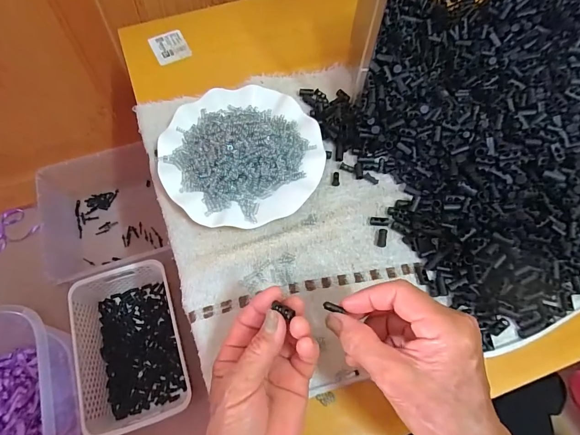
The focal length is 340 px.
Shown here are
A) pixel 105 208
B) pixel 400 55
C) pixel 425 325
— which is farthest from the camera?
pixel 105 208

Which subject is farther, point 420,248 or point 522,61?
point 522,61

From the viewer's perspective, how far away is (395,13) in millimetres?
417

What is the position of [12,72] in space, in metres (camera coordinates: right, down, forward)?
(-0.489, -0.255, 0.552)

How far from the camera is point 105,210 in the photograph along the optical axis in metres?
0.875

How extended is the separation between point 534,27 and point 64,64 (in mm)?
709

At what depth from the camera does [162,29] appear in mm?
497

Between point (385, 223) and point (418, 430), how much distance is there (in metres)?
0.203

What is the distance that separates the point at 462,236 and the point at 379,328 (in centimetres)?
14.7

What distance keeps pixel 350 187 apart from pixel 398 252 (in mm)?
89

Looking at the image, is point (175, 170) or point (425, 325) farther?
point (175, 170)

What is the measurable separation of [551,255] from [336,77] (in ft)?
1.020

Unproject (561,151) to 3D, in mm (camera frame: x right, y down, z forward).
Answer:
(270, -66, 380)

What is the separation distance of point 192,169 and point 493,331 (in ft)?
1.116

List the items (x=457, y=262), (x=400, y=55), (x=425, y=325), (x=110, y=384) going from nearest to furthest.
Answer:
1. (x=425, y=325)
2. (x=457, y=262)
3. (x=400, y=55)
4. (x=110, y=384)

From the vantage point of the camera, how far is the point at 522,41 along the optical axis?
1.471ft

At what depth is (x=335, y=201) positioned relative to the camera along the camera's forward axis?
39.7cm

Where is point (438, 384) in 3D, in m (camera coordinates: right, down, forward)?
(0.089, 0.102, 0.222)

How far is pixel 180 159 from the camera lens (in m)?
0.379

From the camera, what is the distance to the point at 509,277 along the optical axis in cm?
35.5

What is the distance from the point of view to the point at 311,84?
461 millimetres

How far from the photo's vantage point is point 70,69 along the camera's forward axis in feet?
1.935

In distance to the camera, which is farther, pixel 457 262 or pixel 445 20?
pixel 445 20
